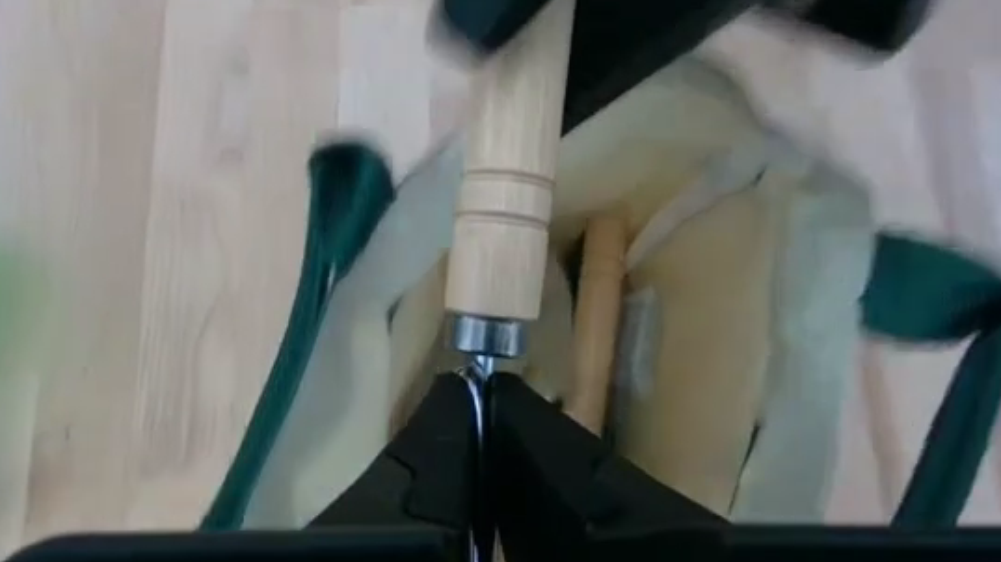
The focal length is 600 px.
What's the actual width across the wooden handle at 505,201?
15 mm

